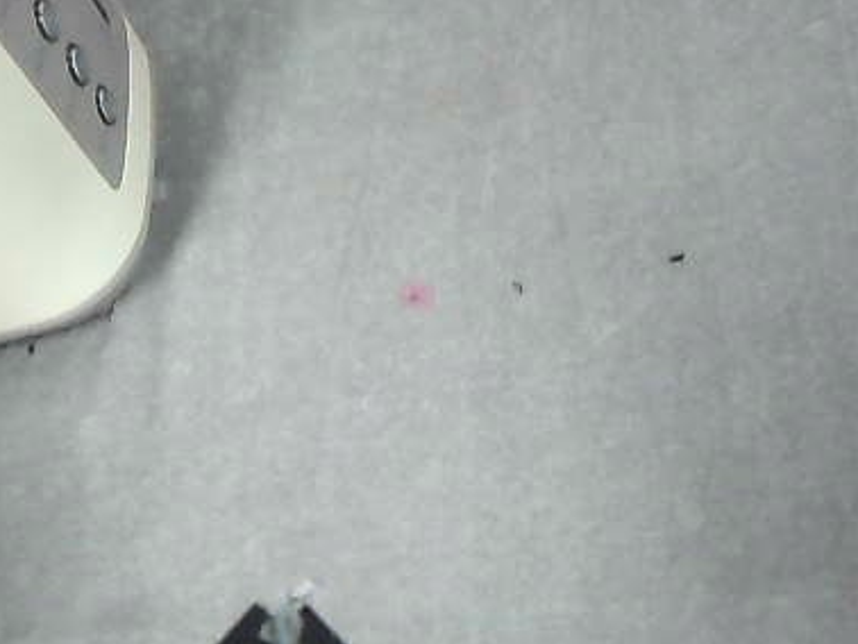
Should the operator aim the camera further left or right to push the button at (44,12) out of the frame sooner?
Right
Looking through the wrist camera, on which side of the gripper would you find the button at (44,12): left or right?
Left
